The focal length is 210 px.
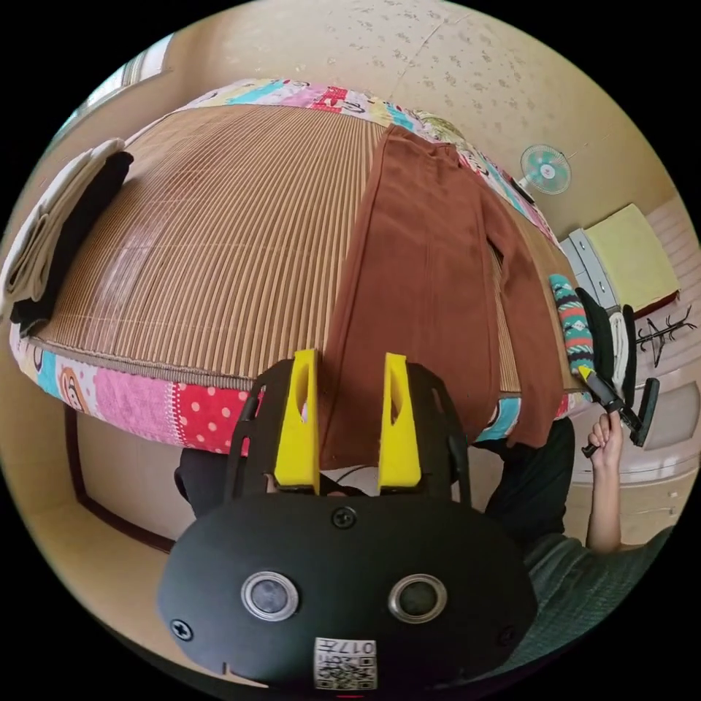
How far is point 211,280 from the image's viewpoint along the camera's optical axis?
207 mm

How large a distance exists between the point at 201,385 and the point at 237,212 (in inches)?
10.02

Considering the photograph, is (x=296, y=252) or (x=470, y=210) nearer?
(x=296, y=252)

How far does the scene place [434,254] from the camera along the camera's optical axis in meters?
0.31

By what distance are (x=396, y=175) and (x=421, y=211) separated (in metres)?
0.12

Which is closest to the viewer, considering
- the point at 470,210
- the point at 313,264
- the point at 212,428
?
the point at 212,428

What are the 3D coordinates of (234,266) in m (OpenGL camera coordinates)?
(-0.146, 0.112, -0.219)

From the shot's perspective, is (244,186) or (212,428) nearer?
(212,428)

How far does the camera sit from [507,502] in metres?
0.39

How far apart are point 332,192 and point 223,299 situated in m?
0.27

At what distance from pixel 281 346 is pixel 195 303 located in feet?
0.40

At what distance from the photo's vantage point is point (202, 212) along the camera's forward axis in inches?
8.72

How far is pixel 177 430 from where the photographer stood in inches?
6.91

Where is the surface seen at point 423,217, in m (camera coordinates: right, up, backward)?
(0.139, 0.270, -0.332)

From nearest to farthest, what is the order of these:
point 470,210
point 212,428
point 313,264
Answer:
point 212,428, point 313,264, point 470,210

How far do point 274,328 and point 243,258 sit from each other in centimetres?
10.8

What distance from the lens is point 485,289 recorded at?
336mm

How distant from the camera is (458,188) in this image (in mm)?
436

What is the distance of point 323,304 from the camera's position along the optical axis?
24.1 cm

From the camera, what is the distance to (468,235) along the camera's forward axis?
36.5 centimetres

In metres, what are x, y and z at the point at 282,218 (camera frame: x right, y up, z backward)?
(-0.103, 0.204, -0.255)

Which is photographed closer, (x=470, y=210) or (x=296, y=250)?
(x=296, y=250)

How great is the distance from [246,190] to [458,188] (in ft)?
1.86
